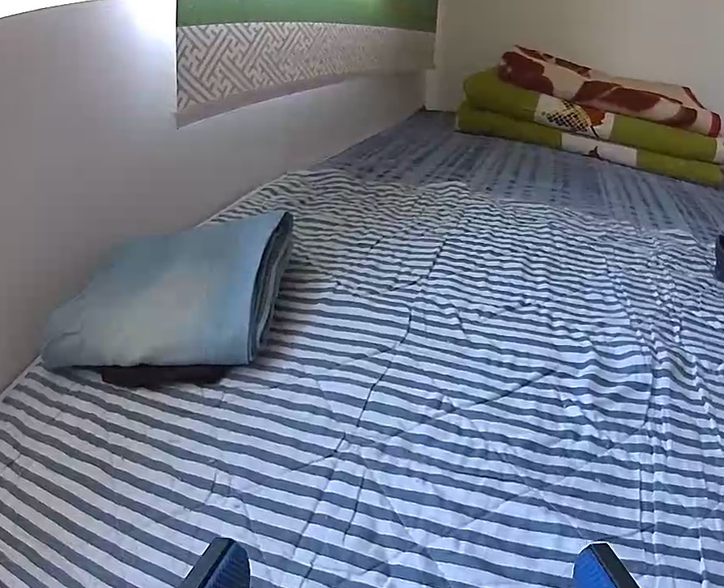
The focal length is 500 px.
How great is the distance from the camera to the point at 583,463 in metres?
0.406

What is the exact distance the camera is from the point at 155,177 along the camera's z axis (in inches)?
30.19

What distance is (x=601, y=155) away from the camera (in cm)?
141.5

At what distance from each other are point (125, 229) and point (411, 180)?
63.4cm

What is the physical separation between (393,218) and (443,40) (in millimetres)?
1299

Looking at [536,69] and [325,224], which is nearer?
[325,224]

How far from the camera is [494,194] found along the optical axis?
1057mm

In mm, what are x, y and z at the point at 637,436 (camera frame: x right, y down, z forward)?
(273, 131, 429)

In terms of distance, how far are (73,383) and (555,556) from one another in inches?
22.42

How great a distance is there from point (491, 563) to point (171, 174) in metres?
0.752

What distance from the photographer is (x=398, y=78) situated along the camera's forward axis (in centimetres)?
164.2

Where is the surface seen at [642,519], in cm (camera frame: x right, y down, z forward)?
(23.8, 18.3, 34.6)

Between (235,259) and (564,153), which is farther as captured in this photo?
(564,153)

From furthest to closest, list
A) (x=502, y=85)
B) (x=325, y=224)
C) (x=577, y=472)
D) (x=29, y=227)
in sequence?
(x=502, y=85)
(x=325, y=224)
(x=29, y=227)
(x=577, y=472)

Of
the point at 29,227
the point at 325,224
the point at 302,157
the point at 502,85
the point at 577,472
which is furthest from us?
the point at 502,85

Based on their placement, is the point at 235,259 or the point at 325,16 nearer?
the point at 235,259

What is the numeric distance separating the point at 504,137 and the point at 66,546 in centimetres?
156.8

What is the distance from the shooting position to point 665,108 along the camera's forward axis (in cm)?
128.6

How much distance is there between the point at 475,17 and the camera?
173.2cm

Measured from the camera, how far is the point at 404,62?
153.1 cm

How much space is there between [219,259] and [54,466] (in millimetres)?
347

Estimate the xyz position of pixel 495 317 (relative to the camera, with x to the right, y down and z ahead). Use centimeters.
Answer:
(16.6, 2.6, 61.6)

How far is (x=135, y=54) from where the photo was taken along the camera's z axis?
64.2 centimetres
